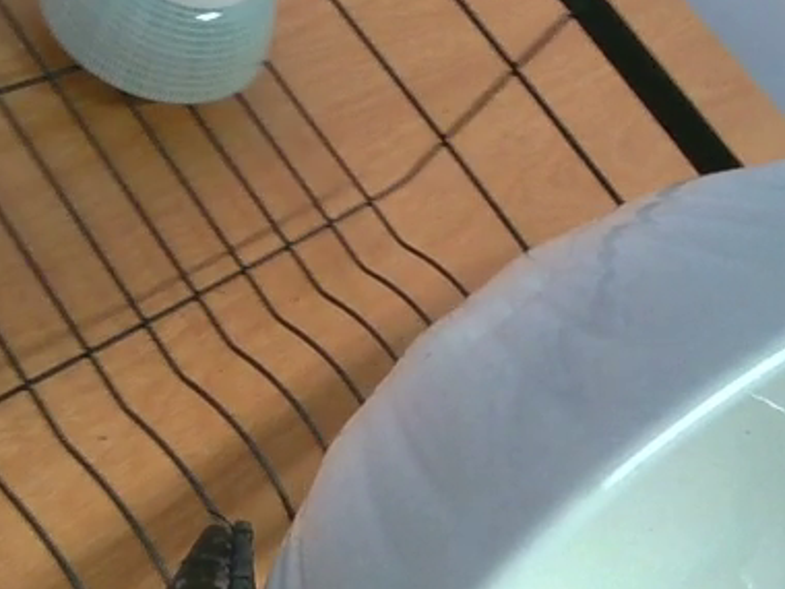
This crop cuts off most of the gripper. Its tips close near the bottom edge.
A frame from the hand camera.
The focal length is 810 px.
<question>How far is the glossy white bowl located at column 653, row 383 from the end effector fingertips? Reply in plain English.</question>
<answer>It measures 0.056 metres.</answer>
